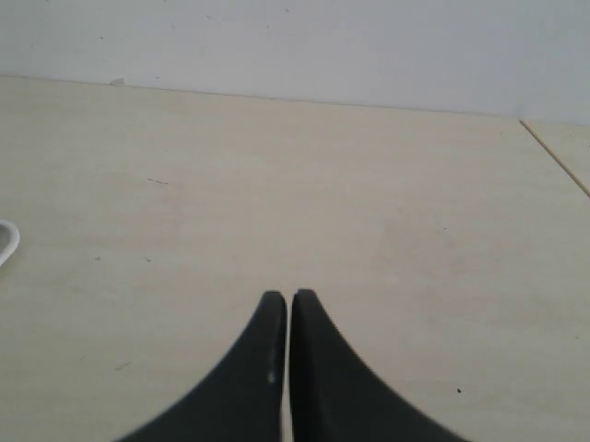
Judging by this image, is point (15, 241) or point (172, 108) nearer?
point (15, 241)

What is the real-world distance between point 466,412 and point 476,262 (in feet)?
0.488

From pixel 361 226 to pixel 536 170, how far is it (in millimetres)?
258

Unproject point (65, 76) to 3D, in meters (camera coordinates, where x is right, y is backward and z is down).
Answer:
(-0.326, -0.656, -0.181)

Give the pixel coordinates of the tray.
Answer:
[5,241]

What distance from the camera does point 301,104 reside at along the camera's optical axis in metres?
0.656

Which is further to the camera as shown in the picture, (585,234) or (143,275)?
(585,234)

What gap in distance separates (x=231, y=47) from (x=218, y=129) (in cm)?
13.0

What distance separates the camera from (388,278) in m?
0.377

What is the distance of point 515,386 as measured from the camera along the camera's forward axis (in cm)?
30.3

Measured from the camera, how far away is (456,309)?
354 millimetres

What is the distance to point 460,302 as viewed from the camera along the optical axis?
1.184 ft

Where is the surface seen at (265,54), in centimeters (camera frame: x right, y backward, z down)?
(-4.0, -62.7, -20.5)

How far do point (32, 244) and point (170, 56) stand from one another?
0.351 m

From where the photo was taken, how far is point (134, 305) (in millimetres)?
335

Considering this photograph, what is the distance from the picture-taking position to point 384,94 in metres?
0.655

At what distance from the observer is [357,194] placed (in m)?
0.475

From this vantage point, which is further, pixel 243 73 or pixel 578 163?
pixel 243 73
